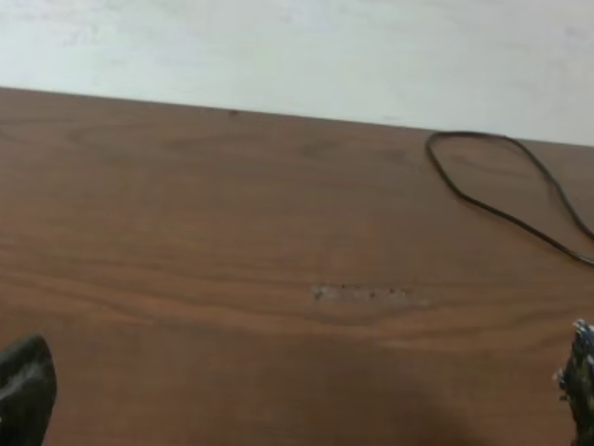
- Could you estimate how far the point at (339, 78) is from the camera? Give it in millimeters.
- 583 mm
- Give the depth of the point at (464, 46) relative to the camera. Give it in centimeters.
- 55.6 cm
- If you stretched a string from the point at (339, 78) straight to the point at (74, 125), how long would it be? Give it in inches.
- 11.6 in
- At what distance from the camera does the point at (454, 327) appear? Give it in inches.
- 13.5 in
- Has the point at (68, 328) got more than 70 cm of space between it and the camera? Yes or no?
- no
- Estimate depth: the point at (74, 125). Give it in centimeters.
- 54.2 cm
